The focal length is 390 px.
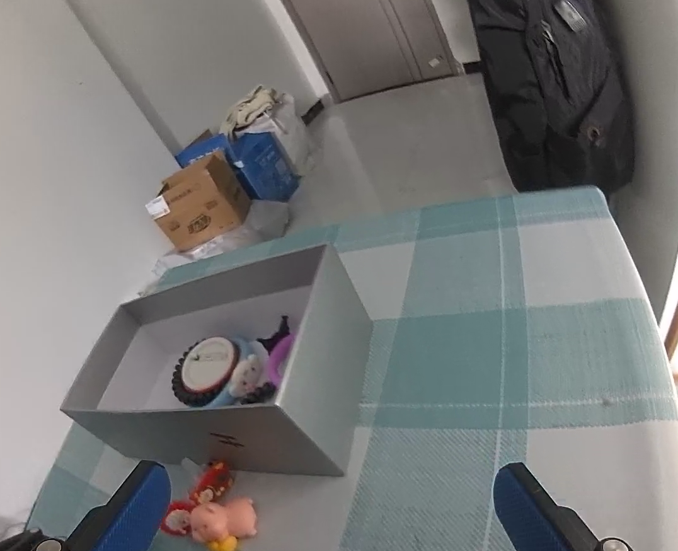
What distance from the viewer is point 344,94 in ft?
8.063

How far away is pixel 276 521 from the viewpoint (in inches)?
6.07

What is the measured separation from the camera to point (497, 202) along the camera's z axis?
27.5 cm

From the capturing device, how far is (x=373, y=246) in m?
0.294

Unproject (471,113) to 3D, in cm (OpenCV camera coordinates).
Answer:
(58.0, -74.6, 157.0)

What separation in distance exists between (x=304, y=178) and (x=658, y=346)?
1.592 m

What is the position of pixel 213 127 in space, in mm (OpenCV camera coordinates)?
(-544, -684, 1592)

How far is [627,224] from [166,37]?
173.4 cm

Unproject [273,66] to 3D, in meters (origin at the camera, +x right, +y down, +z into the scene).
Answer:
(-0.368, -1.256, 2.046)

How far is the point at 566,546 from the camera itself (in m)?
0.055

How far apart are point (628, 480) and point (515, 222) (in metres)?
0.183

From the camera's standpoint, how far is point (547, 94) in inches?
13.29

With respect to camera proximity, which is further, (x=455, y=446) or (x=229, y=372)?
(x=229, y=372)

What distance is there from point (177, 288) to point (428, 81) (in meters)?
2.451

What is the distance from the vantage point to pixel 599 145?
0.319 metres

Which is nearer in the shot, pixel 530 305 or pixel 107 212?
pixel 530 305

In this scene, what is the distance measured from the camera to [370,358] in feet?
0.694

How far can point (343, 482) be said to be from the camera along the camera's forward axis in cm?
15.8

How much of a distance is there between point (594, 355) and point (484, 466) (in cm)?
7.6

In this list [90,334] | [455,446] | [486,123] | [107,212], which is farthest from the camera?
[486,123]

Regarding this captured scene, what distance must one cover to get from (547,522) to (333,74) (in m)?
2.706

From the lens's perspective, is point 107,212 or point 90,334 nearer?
point 90,334

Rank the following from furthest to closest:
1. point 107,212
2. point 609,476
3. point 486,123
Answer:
point 486,123 > point 107,212 > point 609,476
